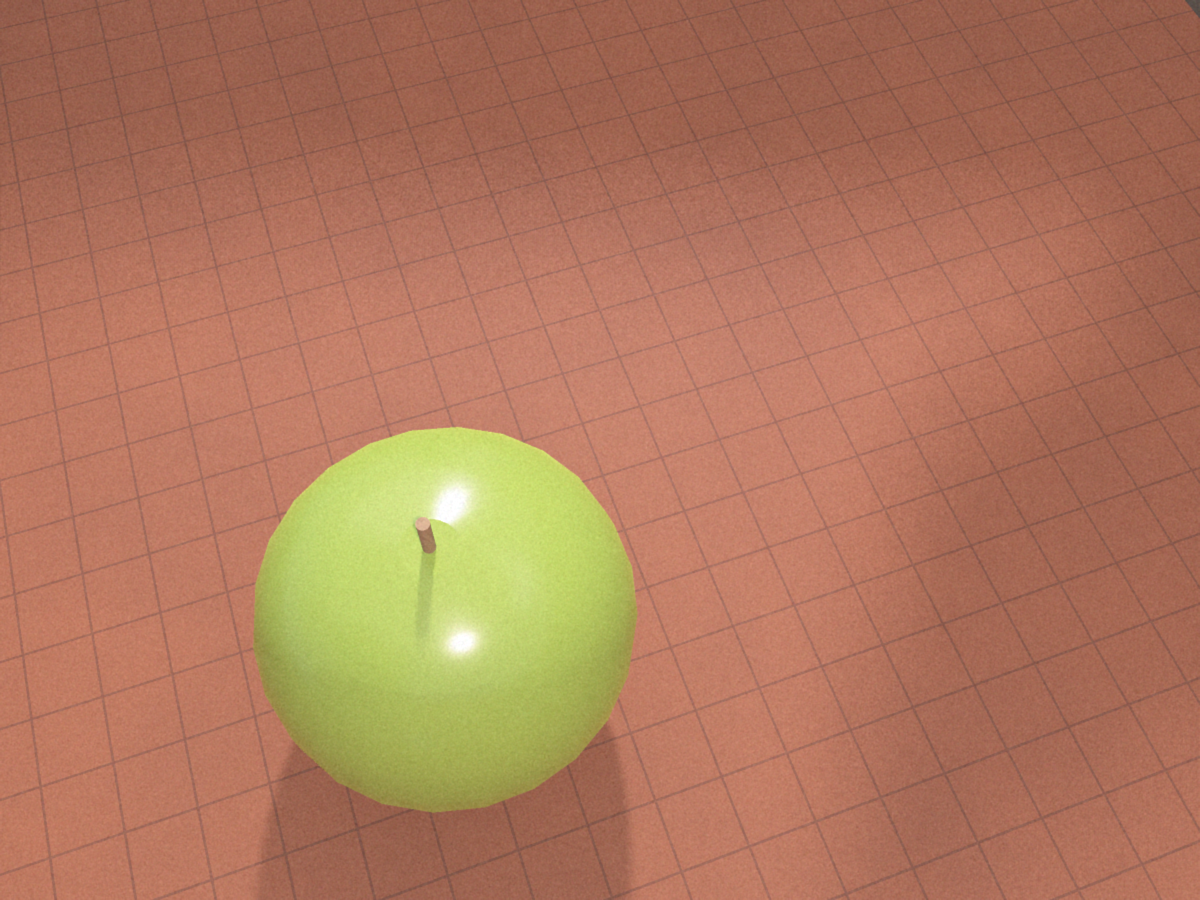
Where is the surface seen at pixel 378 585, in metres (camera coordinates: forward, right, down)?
(0.205, -0.039, 0.024)

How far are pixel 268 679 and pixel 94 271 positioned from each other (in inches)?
6.11

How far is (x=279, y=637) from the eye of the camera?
21.2cm

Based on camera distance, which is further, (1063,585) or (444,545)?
(1063,585)

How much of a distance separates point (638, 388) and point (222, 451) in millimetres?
106

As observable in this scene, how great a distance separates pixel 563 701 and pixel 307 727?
46 millimetres

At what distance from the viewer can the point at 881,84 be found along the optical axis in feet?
1.166

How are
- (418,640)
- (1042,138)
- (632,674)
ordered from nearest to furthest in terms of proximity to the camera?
(418,640), (632,674), (1042,138)

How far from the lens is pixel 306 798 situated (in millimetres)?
256

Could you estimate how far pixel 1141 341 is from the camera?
0.314m

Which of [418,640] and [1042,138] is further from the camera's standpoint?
[1042,138]

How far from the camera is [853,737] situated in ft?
0.866

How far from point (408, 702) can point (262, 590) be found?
0.129 ft

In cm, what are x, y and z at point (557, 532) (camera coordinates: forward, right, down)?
(21.6, -0.8, 1.5)

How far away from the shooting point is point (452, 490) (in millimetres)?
214

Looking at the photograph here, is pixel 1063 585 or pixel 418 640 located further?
pixel 1063 585

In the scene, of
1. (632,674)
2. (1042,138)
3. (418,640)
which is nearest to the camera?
(418,640)

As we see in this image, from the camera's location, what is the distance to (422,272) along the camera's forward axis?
320mm

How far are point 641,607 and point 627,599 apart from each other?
0.170 ft

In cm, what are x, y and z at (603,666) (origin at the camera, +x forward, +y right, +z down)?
(21.8, 0.1, 4.0)

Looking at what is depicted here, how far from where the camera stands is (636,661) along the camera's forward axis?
0.889 feet

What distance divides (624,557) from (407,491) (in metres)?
0.046

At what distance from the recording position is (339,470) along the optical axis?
0.225 m
